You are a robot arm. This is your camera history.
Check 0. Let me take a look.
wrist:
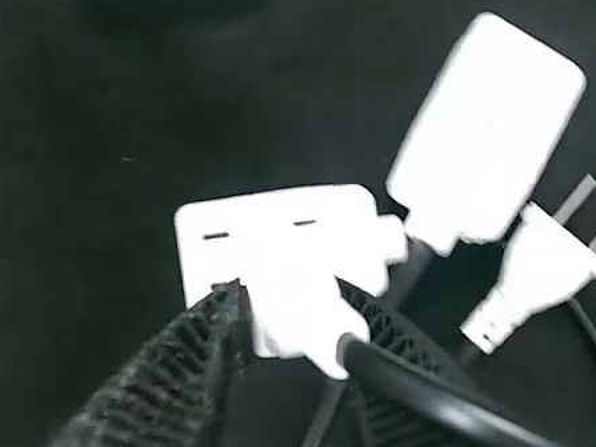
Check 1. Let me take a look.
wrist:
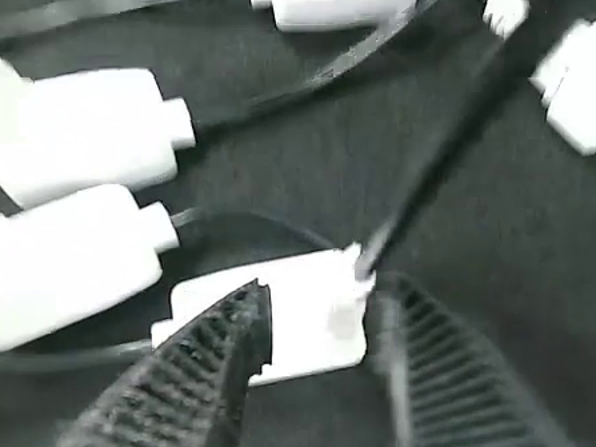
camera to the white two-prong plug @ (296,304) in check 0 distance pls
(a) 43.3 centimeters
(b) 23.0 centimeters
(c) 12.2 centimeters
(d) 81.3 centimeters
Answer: c
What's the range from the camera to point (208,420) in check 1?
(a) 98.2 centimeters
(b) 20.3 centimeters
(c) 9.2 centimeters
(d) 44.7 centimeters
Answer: c
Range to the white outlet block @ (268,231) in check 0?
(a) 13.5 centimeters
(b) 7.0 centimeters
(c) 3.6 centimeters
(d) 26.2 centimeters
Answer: a
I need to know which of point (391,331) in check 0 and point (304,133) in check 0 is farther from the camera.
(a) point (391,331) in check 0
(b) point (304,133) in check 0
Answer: b
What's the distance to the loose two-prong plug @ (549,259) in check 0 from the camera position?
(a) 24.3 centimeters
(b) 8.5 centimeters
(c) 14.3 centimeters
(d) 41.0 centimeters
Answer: c
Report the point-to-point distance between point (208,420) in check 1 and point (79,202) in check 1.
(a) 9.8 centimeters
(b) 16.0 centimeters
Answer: a
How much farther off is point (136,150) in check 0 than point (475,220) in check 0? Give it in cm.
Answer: 2.1 centimeters.
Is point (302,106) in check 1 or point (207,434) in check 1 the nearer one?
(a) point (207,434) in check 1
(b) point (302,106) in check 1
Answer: a
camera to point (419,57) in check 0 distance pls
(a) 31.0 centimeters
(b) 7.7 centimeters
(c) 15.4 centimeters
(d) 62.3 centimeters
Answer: c
